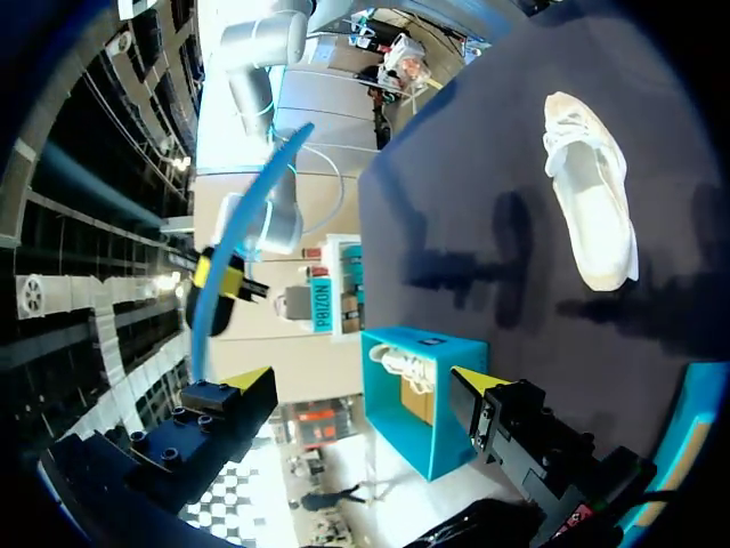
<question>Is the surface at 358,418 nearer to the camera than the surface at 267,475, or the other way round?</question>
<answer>surface at 358,418</answer>
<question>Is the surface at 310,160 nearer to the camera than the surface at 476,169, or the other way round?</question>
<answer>surface at 476,169</answer>
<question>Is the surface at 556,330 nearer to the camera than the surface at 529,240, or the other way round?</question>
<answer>surface at 556,330</answer>
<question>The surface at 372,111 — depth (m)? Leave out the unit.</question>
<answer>2.31</answer>
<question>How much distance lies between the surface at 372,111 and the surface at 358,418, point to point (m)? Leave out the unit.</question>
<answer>4.51</answer>
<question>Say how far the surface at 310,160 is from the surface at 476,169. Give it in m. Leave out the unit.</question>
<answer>1.99</answer>
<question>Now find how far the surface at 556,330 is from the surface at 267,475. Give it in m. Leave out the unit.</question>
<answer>7.36</answer>
